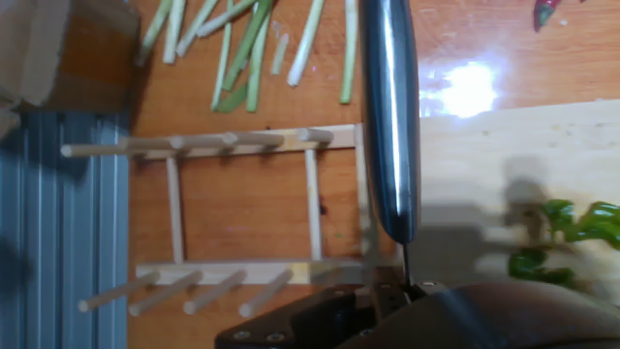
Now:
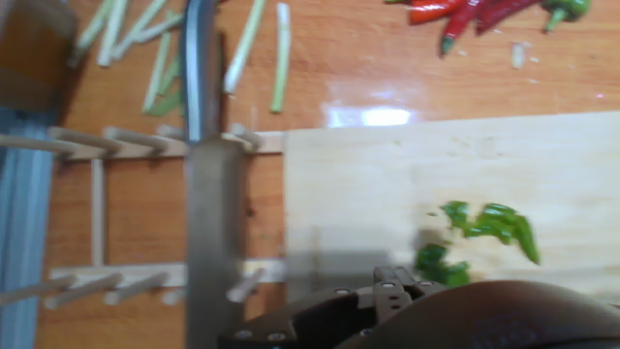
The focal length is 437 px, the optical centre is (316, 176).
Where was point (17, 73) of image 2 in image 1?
[88, 79]
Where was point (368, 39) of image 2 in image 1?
[449, 13]
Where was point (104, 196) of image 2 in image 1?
[179, 195]
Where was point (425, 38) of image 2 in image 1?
[517, 7]
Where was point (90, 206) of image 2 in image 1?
[167, 205]
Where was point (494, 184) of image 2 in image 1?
[604, 178]
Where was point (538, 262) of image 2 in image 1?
out of view
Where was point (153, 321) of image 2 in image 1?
[232, 316]
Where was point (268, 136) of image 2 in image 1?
[339, 130]
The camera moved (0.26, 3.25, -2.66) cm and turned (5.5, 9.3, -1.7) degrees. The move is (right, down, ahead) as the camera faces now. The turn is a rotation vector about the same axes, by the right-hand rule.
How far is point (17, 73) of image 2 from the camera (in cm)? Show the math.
In image 1: (88, 79)
Lens distortion: small
Without the rotation = (88, 79) rotated by (-5.5, -9.3, 1.7) degrees = (-3, 106)
Disparity in y = 106 − 73 = 33 px
Pixels from centre = 106 − 176 = -70 px
Depth = (focal length × move down − pixels from centre × move ahead) ÷ disparity = (437 × 3.25 − (-70) × (-2.66)) ÷ 33 = (1420.25 − 186.2) ÷ 33 = 1234.05 ÷ 33 = 37.4 cm
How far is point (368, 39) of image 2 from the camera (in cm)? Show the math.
In image 1: (449, 13)
Lens distortion: small
Without the rotation = (449, 13) rotated by (-5.5, -9.3, 1.7) degrees = (376, 67)
Disparity in y = 67 − 39 = 28 px
Pixels from centre = 67 − 176 = -109 px
Depth = (focal length × move down − pixels from centre × move ahead) ÷ disparity = (437 × 3.25 − (-109) × (-2.66)) ÷ 28 = (1420.25 − 289.94) ÷ 28 = 1130.31 ÷ 28 = 40.4 cm
